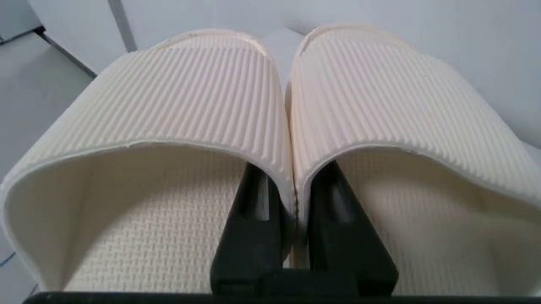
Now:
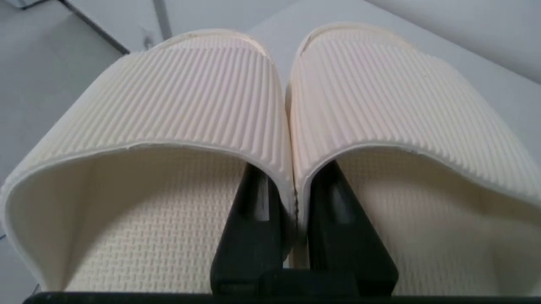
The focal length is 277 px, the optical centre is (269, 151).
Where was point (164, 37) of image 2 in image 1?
hidden
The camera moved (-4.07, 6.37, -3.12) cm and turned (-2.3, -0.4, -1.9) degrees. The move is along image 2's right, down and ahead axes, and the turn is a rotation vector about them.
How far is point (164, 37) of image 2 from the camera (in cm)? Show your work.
Same point in image 1: hidden, so can't triangulate
Depth ≈ 75.3 cm
